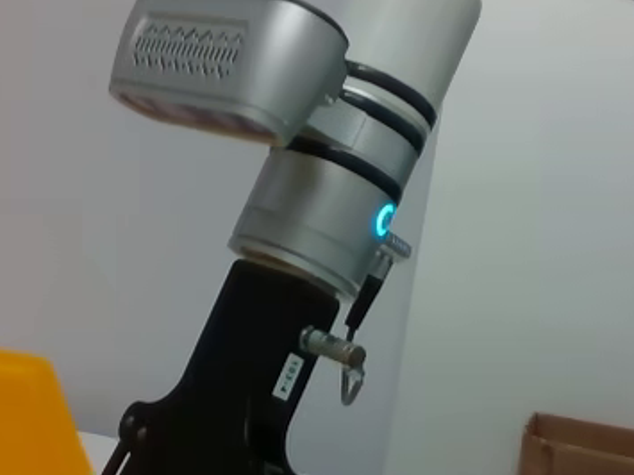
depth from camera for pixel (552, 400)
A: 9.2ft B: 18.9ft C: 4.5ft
A
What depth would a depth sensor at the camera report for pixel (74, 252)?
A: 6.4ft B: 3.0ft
B
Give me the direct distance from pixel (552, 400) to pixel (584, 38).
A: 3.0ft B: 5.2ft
A
